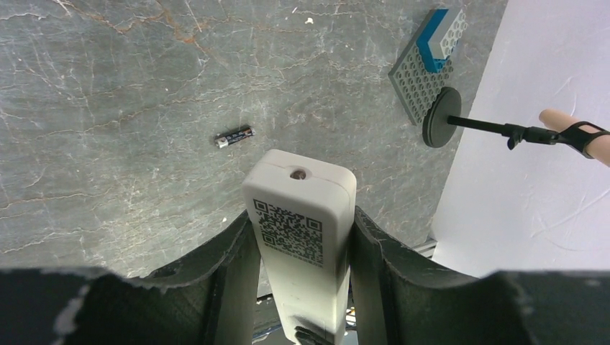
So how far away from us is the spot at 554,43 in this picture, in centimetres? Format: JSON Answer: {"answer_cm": 62.2}
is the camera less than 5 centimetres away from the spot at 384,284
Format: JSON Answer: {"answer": false}
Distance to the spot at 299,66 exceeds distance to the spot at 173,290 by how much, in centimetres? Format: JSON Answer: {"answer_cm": 28.9}
